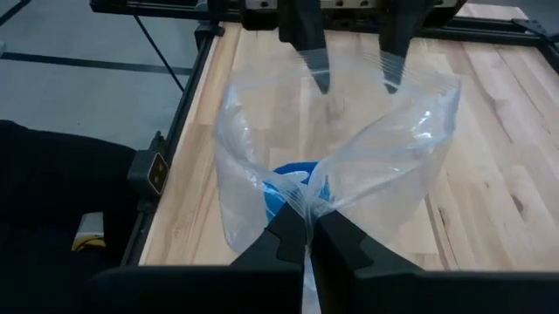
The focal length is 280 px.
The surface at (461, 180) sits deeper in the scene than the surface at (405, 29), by 21.1 cm.
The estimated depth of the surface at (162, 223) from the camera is 35.4 cm.
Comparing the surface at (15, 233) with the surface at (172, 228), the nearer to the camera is the surface at (172, 228).
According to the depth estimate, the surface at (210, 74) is 52.1 cm from the camera.
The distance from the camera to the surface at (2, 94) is 152.7 cm.
